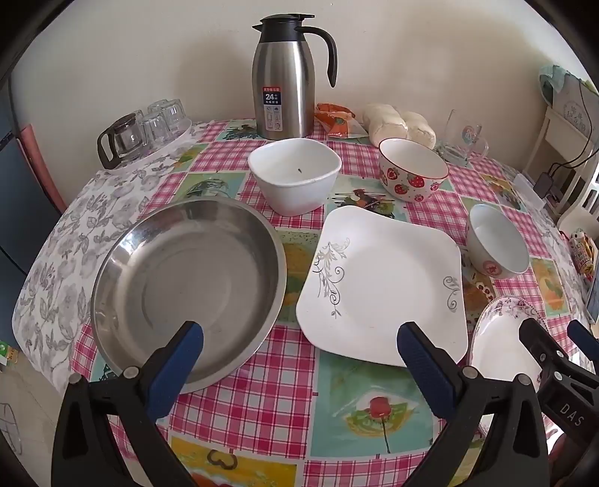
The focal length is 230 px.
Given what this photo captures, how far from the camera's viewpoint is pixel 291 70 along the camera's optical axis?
0.318m

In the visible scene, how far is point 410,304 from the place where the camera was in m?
0.216

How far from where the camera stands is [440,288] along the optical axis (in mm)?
220

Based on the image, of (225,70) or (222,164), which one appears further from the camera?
(225,70)

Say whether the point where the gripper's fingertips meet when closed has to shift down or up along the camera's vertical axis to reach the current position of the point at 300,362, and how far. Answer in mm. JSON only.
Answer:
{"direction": "down", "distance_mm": 58}

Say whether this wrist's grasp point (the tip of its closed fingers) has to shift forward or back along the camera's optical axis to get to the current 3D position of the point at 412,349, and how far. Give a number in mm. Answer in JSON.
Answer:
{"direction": "back", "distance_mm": 46}

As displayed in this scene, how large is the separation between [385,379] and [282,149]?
12.34 inches

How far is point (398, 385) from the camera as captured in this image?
0.565ft

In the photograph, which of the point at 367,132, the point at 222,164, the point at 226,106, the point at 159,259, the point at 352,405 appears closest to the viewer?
the point at 352,405

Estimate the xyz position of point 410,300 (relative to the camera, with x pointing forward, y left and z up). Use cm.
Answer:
(21.8, -11.8, -4.5)

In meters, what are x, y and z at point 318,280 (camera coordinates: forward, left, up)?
(0.217, -0.019, -0.022)

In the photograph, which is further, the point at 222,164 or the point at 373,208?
the point at 222,164

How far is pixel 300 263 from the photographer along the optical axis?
255mm

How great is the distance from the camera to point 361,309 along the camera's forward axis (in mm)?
214

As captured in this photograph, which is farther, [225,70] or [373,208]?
[225,70]

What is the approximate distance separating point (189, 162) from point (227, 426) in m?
0.438

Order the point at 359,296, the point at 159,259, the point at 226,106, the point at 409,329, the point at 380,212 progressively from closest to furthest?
the point at 409,329, the point at 359,296, the point at 159,259, the point at 380,212, the point at 226,106

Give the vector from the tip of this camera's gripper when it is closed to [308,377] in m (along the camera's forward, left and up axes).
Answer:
(0.051, -0.009, -0.070)

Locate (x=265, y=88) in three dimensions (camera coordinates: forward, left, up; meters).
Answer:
(0.343, 0.062, 0.318)

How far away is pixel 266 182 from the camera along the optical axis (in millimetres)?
243

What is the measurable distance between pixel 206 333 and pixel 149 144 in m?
0.485

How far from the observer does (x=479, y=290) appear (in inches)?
8.92

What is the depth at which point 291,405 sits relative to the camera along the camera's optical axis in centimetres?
16.6

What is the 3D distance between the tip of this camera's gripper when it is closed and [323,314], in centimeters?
7.1

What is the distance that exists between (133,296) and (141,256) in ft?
0.185

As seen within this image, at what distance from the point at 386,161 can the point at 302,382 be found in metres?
0.286

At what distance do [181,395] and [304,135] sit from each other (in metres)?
0.487
